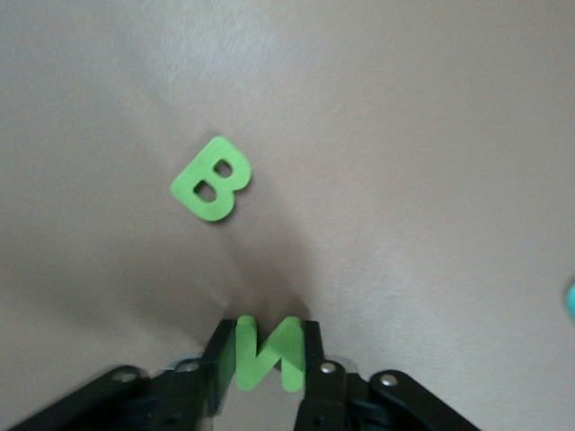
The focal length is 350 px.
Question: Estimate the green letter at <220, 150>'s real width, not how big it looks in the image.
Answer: 3.1 cm

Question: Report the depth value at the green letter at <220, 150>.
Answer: 13.8 cm

